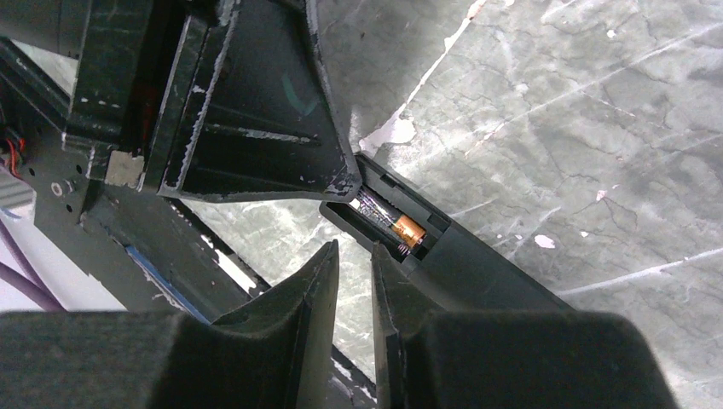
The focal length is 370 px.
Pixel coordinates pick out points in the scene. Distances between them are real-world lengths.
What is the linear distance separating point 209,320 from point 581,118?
257 mm

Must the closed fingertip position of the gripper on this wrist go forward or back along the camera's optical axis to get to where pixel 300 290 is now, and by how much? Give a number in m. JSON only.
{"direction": "back", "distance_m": 0.057}

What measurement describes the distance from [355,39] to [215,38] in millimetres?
86

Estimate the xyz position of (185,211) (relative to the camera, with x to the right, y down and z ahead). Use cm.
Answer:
(-11.8, 0.6, 23.9)

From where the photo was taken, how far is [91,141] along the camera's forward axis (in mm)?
83

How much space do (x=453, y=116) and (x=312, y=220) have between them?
9.2 cm

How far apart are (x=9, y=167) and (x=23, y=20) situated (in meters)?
0.278

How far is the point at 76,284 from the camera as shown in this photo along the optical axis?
31.1 centimetres

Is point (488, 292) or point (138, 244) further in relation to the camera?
point (138, 244)

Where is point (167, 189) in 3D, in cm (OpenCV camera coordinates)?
(-5.6, -0.4, 10.3)

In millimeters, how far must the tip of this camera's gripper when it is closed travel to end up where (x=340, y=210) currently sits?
35

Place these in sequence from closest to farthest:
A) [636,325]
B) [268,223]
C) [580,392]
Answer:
1. [580,392]
2. [636,325]
3. [268,223]

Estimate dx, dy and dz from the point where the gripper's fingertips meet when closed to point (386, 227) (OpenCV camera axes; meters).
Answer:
(0.014, -0.007, 0.022)

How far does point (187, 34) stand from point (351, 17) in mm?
91

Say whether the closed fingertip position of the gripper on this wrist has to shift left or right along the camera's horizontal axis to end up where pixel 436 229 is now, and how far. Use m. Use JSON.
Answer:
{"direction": "right", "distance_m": 0.036}

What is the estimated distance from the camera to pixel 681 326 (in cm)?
14.9

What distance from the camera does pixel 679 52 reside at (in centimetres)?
12.2

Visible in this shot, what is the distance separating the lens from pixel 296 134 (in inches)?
5.11

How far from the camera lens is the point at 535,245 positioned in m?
0.160

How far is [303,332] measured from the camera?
0.230 feet

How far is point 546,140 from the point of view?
0.477ft

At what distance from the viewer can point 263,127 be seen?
4.76 inches

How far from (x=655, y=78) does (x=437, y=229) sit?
0.313ft

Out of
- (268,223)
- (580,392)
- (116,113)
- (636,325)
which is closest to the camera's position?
(580,392)

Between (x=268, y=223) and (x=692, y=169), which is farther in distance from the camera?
(x=268, y=223)

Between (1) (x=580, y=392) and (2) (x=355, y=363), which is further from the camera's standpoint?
(2) (x=355, y=363)

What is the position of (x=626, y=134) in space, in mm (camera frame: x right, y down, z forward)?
(95, -25, 135)
